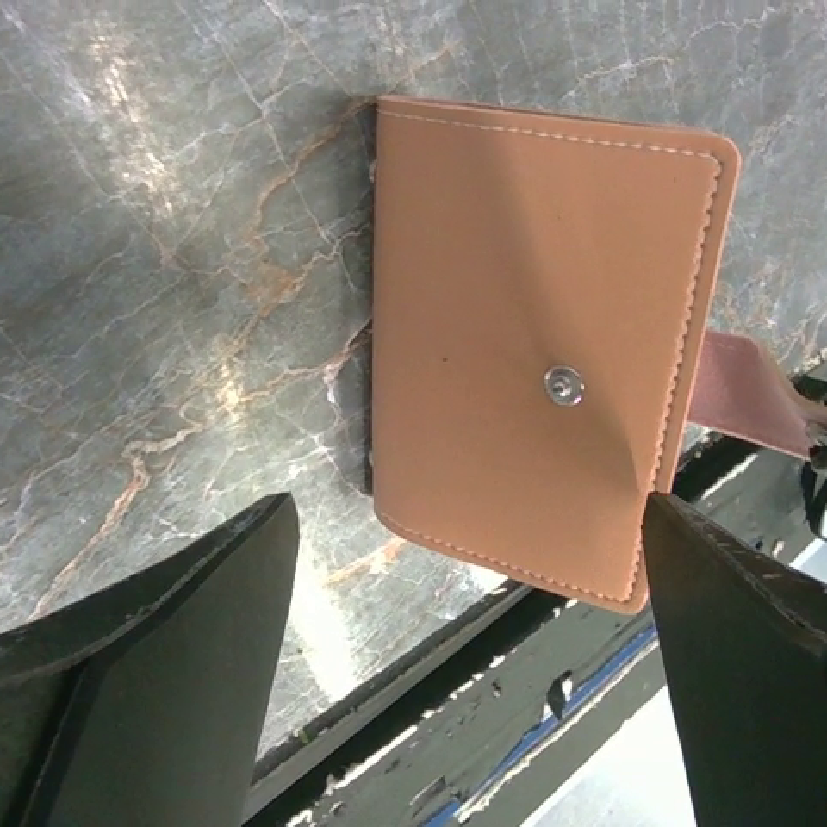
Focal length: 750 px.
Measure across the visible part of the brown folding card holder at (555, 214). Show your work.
Physical size ≈ 10.4 cm
Edge pixels: (616, 608), (627, 124)
Size in the image = √((627 - 616)² + (608 - 124)²) = 484 px
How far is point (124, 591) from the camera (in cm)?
9.3
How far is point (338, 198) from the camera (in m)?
0.17
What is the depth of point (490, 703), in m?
0.29
